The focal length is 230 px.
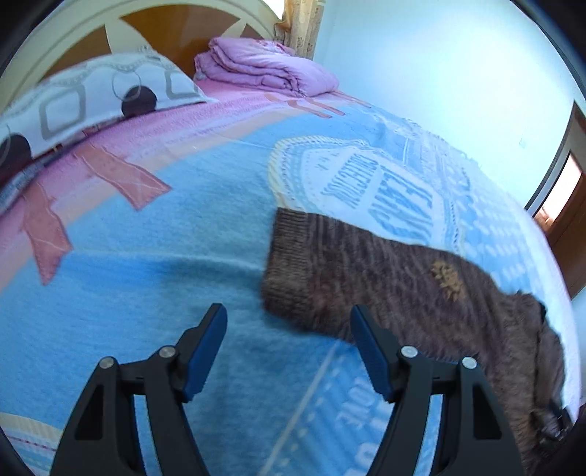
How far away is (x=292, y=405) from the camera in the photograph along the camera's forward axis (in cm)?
10.7

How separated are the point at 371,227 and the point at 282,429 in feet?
0.69

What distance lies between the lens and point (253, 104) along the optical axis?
428mm

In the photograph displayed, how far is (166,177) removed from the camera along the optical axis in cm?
20.9

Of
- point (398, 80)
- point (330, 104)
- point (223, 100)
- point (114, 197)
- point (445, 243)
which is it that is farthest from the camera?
point (398, 80)

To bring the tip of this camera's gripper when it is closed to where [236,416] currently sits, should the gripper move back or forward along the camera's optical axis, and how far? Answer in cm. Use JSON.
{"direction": "back", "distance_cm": 3.5}

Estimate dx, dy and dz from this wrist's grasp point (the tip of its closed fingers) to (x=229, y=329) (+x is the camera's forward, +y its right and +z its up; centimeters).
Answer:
(-0.1, -3.5, -1.5)

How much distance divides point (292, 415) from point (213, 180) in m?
0.22

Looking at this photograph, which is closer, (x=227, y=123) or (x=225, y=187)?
(x=225, y=187)

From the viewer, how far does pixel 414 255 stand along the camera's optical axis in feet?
0.69

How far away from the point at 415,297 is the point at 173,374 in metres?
0.18

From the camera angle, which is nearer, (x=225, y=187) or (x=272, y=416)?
(x=272, y=416)

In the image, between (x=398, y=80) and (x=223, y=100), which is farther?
(x=398, y=80)

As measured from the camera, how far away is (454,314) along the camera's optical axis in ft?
0.54

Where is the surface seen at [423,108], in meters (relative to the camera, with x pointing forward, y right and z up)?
(1.413, 1.220, 1.257)

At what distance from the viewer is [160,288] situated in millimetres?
133

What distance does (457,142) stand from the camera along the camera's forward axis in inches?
55.51

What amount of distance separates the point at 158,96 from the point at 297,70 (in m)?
0.48

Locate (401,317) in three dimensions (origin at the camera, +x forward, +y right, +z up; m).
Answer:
(0.152, 0.090, -0.053)

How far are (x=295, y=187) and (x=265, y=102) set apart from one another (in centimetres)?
35.5

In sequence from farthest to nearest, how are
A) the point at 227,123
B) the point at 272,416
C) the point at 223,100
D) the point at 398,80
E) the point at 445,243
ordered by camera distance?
1. the point at 398,80
2. the point at 223,100
3. the point at 227,123
4. the point at 445,243
5. the point at 272,416

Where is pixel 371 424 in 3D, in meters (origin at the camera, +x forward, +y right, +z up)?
(0.104, 0.055, -0.113)

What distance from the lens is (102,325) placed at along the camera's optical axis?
0.10 metres

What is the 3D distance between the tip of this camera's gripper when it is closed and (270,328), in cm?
1.9

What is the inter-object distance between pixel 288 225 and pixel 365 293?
8.7 centimetres

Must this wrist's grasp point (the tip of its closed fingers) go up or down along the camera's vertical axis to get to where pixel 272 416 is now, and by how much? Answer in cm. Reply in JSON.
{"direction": "down", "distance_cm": 5.9}

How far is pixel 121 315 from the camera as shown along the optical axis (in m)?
0.11
